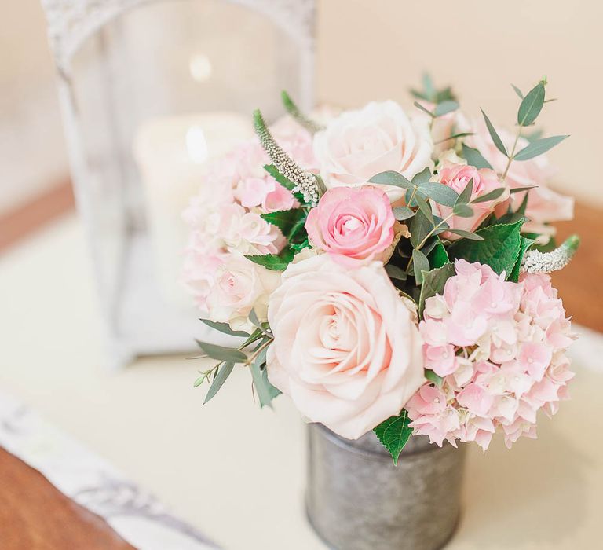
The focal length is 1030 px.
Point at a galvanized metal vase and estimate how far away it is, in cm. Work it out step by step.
Location: (382, 493)
Edges: (308, 483), (459, 502)
Apparent span = √((459 - 308)² + (502 - 483)²) = 152 px
Actual span ≈ 10.0 cm
Distance from the camera = focal length × actual span / apparent span = 1030 × 10.0 / 152 = 67.8 cm
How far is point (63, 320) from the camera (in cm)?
96.9
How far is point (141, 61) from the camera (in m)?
0.964
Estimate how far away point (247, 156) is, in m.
0.645
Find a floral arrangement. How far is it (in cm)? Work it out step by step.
Location: (388, 269)
Edges: (187, 213), (567, 320)
Apparent span = √((567 - 187)² + (320 - 213)²) = 395 px
Actual span ≈ 22.1 cm
Distance from the camera = focal length × actual span / apparent span = 1030 × 22.1 / 395 = 57.6 cm
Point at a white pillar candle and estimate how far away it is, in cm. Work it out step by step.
Location: (180, 180)
Edges: (166, 298), (195, 115)
Apparent span = √((195 - 166)² + (298 - 115)²) = 185 px
Actual span ≈ 15.8 cm
Distance from the camera = focal length × actual span / apparent span = 1030 × 15.8 / 185 = 88.0 cm
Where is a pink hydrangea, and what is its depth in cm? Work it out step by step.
Location: (239, 226)
Edges: (210, 317), (281, 119)
Apparent span = √((281 - 210)² + (317 - 119)²) = 210 px
Actual span ≈ 12.8 cm
Distance from the camera = focal length × actual span / apparent span = 1030 × 12.8 / 210 = 62.8 cm
